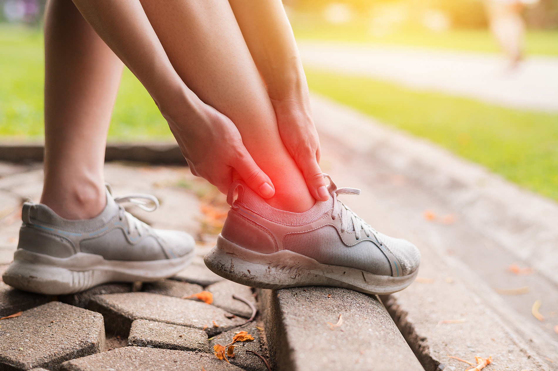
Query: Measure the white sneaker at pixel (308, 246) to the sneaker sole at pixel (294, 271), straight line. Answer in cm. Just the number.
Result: 3.5
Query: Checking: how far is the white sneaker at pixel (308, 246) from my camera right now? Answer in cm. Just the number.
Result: 75.2
